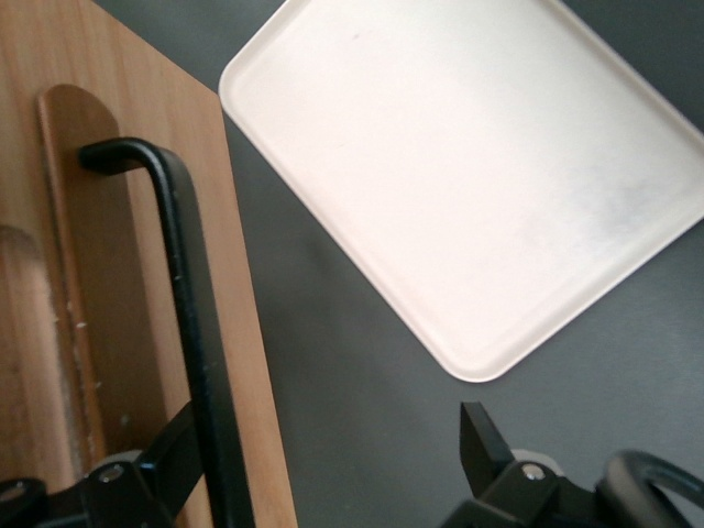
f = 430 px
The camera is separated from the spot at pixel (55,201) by 0.133 m.
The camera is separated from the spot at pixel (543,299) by 0.358 m.
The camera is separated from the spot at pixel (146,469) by 0.106 m.
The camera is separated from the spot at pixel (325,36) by 0.393 m.
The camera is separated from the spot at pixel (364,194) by 0.388 m.
